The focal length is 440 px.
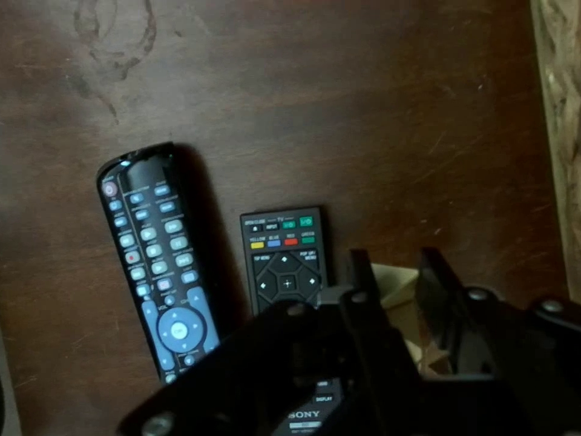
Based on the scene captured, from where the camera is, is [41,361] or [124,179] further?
[41,361]

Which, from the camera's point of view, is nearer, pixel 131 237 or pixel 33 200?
pixel 131 237

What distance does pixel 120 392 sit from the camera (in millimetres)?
290

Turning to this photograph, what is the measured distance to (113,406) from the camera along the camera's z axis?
0.292 m

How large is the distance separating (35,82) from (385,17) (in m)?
0.210

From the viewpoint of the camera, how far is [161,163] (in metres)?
0.244

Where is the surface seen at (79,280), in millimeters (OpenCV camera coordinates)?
(-132, 39, 286)

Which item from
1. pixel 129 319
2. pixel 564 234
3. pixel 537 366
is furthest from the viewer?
pixel 129 319

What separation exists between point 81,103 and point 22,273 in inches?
4.53

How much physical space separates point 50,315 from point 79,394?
0.179 ft

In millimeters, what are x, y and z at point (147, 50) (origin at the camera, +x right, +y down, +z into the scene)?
(-82, -97, 262)

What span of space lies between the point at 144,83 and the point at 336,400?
0.212 m

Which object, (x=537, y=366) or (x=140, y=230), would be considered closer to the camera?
(x=537, y=366)

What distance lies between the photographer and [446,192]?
24.0 cm

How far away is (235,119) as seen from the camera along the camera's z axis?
0.844 ft

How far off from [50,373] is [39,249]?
82 millimetres

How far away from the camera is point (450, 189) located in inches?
9.44

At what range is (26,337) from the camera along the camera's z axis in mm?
297

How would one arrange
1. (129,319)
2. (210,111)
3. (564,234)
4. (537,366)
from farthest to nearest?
(129,319), (210,111), (564,234), (537,366)

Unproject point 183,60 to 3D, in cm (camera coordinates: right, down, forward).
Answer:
(-6.1, -9.0, 25.9)

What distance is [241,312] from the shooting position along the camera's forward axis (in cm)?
26.9

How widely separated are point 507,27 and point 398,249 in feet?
0.425

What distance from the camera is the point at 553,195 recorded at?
23.0 centimetres
